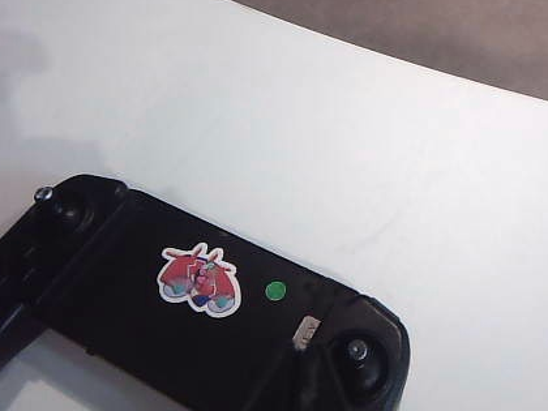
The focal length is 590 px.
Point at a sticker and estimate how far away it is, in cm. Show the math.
Pixel: (193, 277)
Opposite edges: (165, 265), (239, 290)
Span in pixels = √((239 - 165)² + (290 - 265)²) = 78 px
Actual span ≈ 4.0 cm
Depth = focal length × actual span / span in pixels = 590 × 4.0 / 78 = 30.3 cm
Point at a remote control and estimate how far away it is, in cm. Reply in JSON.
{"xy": [107, 279], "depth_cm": 29.2}
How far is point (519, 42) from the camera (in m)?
1.35
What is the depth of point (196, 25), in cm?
42.5
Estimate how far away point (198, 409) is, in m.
0.26
